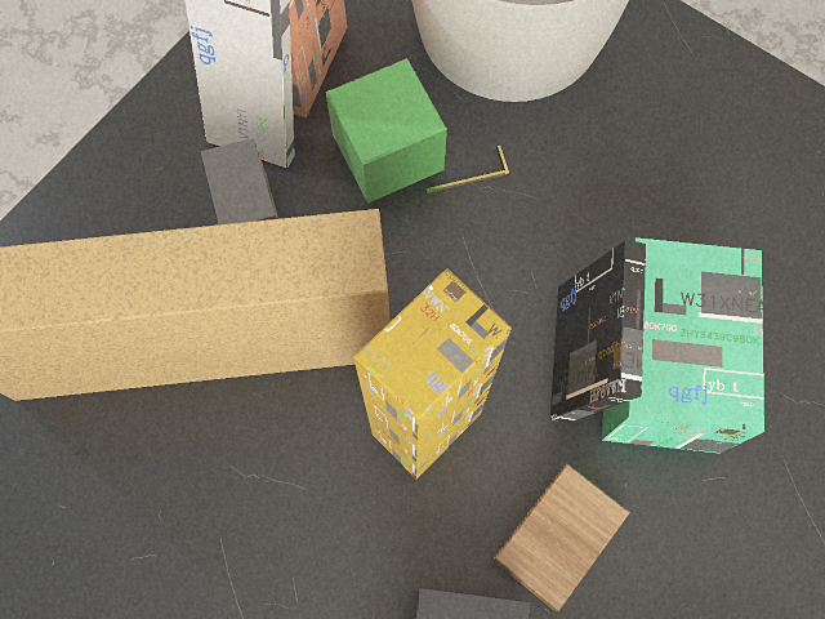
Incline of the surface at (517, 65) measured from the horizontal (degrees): 85
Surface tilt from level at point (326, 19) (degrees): 90
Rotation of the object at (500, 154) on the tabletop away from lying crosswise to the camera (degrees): 15
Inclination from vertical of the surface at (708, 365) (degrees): 90
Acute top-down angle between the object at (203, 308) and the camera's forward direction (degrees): 84
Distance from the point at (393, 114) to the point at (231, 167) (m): 0.09
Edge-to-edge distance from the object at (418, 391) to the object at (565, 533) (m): 0.05
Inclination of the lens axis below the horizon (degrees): 72
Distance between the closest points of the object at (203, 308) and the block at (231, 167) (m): 0.03
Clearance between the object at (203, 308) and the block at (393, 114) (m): 0.06
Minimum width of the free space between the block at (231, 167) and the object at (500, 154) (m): 0.09
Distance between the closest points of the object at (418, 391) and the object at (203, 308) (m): 0.02
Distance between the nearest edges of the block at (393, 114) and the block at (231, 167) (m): 0.05
